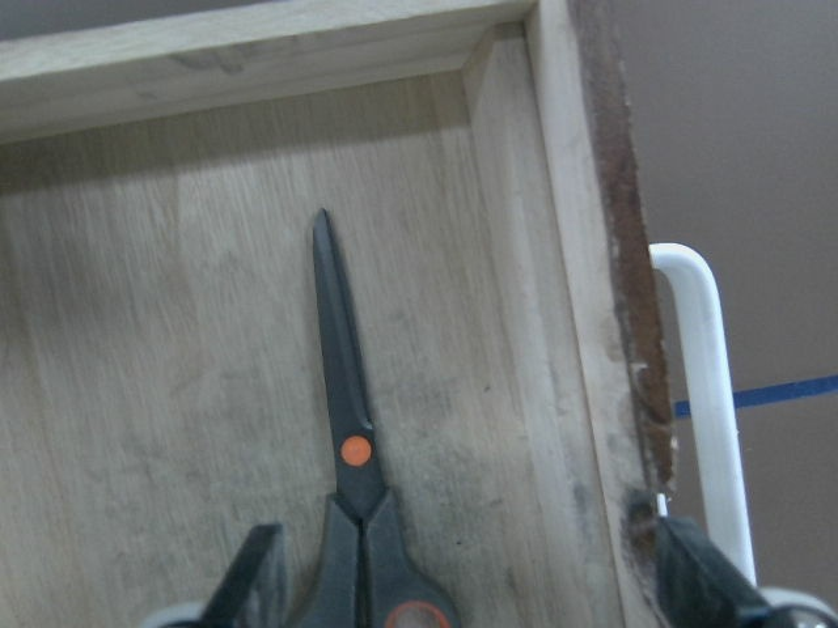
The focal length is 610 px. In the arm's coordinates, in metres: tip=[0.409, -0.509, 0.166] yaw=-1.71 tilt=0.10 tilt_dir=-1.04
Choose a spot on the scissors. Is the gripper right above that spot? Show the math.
Scissors: pixel (368, 585)
Spot straight below the gripper: (445, 473)
Offset right in the image ≈ -0.028 m
Offset up in the image ≈ -0.034 m
Image right, in the arm's axes = (cos(yaw), sin(yaw)) = (cos(-1.71), sin(-1.71)) = (-0.139, -0.990)
Image up, in the arm's axes = (-sin(yaw), cos(yaw)) = (0.990, -0.139)
Move = offset right × image right + offset up × image up = -0.028 × (-0.139, -0.990) + (-0.034) × (0.990, -0.139) = (-0.030, 0.032) m
New position = tip + move = (0.409, -0.509) + (-0.030, 0.032) = (0.379, -0.477) m
Distance to move = √((-0.030)² + 0.032²) = 0.044 m
Lined up (within 0.02 m)? 0.044 ≥ 0.02, so no
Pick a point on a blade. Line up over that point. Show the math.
Blade: pixel (362, 487)
Spot straight below the gripper: (445, 473)
Offset right in the image ≈ -0.029 m
Offset up in the image ≈ -0.001 m
Image right, in the arm's axes = (cos(yaw), sin(yaw)) = (cos(-1.71), sin(-1.71)) = (-0.139, -0.990)
Image up, in the arm's axes = (-sin(yaw), cos(yaw)) = (0.990, -0.139)
Move = offset right × image right + offset up × image up = -0.029 × (-0.139, -0.990) + (-0.001) × (0.990, -0.139) = (0.003, 0.029) m
New position = tip + move = (0.409, -0.509) + (0.003, 0.029) = (0.412, -0.480) m
Distance to move = √(0.003² + 0.029²) = 0.029 m
Lined up before the move (within 0.02 m)? 0.029 ≥ 0.02, so no
